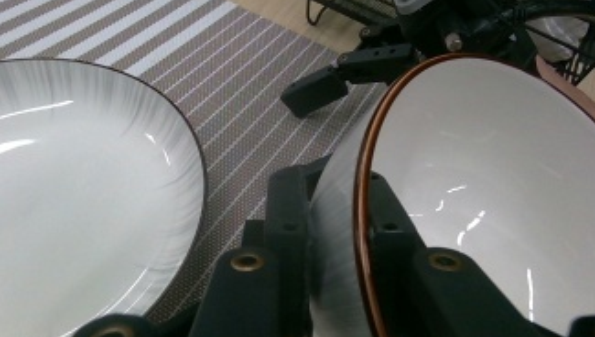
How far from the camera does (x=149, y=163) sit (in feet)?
0.727

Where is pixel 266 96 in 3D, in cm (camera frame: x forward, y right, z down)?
(28.4, -2.2, -5.1)

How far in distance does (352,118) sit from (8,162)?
0.215m

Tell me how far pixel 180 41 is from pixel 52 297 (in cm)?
20.3

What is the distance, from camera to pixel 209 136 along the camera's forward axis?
9.98 inches

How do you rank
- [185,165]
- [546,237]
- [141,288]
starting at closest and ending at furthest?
[546,237], [141,288], [185,165]

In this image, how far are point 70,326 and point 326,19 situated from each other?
30.0cm

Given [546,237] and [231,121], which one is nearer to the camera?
[546,237]

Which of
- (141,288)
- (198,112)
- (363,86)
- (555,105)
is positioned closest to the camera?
(555,105)

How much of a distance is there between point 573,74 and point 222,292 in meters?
0.319

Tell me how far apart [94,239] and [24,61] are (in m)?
0.112

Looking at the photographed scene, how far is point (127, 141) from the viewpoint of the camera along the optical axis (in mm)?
229

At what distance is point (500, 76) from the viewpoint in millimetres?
104

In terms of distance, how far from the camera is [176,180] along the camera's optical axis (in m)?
0.210

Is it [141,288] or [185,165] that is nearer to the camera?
[141,288]

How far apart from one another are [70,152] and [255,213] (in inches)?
4.46

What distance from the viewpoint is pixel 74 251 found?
19.5cm

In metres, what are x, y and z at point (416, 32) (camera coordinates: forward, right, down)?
(0.185, 0.055, -0.063)

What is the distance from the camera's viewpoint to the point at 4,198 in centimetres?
20.6

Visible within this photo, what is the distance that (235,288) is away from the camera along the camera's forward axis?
6.2 centimetres

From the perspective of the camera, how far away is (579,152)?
11.5 cm

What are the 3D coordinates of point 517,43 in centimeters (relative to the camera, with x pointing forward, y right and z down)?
(17.4, 9.5, -5.4)

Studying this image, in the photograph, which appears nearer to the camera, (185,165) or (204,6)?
(185,165)
